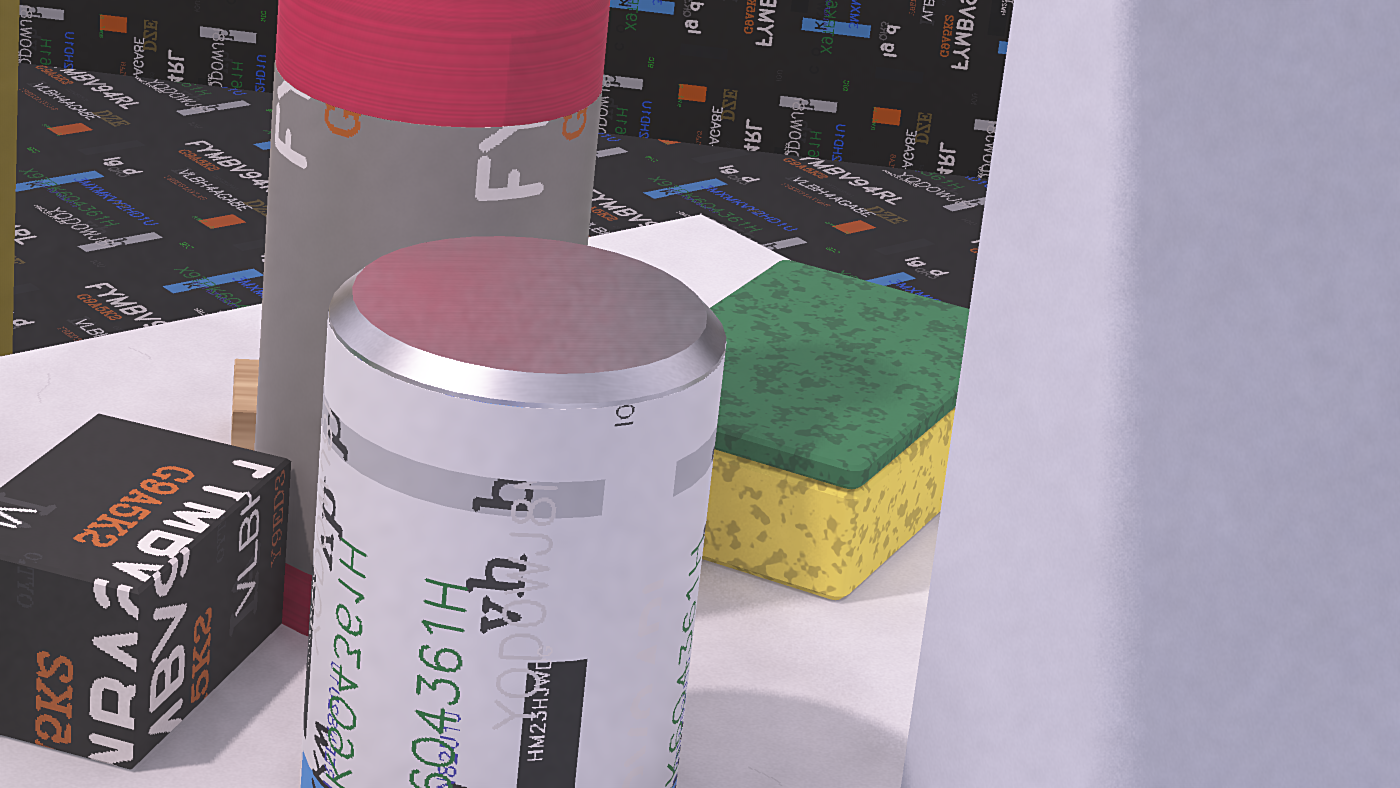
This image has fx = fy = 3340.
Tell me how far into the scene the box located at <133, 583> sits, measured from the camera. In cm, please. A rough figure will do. around 65 centimeters
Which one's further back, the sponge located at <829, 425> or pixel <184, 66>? pixel <184, 66>
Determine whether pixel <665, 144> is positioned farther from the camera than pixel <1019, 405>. yes
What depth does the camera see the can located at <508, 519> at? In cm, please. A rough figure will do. around 60 centimeters
